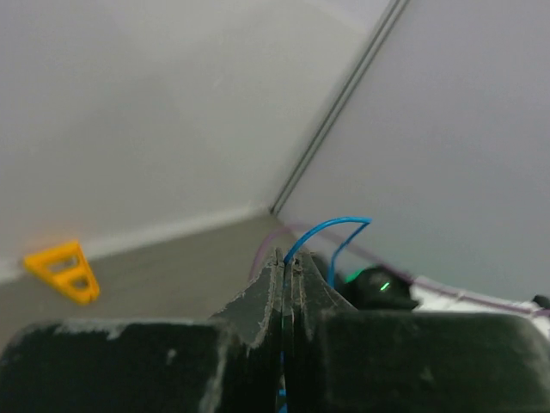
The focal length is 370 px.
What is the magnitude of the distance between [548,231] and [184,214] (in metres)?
0.829

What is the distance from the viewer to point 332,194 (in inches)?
42.68

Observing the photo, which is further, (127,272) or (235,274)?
(235,274)

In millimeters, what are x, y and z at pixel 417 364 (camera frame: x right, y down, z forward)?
(12, 13, 31)

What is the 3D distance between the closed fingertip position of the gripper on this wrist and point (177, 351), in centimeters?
11.8

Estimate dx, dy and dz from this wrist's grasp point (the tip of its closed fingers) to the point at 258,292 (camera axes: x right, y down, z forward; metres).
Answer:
(-0.010, 0.003, -0.055)

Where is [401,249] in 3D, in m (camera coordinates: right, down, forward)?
(0.340, 0.116, 0.975)

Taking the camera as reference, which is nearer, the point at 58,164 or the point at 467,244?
the point at 58,164

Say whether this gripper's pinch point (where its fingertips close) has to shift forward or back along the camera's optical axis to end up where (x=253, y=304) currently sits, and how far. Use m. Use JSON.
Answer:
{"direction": "back", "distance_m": 0.063}

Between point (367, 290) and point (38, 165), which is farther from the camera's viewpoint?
point (38, 165)

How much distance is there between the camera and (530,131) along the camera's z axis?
759 mm

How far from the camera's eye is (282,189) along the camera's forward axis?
1179 mm

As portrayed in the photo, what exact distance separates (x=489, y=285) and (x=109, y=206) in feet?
2.821

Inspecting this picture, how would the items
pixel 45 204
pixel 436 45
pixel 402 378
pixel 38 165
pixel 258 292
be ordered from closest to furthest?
pixel 402 378 → pixel 258 292 → pixel 38 165 → pixel 45 204 → pixel 436 45

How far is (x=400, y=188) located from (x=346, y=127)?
0.224m

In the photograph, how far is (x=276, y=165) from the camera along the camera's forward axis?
1063 mm

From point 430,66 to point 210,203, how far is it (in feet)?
2.096

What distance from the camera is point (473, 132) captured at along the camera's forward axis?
82.8 cm

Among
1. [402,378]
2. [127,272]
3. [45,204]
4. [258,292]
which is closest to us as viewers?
[402,378]

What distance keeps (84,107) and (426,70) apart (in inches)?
29.14

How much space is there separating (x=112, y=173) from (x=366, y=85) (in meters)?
0.662

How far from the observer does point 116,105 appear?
0.596 metres

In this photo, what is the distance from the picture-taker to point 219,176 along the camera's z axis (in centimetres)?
91.5

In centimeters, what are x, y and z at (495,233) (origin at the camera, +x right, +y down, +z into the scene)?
(51.2, 6.3, 82.9)

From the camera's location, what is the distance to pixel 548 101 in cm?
73.2

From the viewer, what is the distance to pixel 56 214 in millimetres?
665

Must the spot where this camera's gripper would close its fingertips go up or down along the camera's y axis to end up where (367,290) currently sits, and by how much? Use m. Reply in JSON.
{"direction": "down", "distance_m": 0.085}
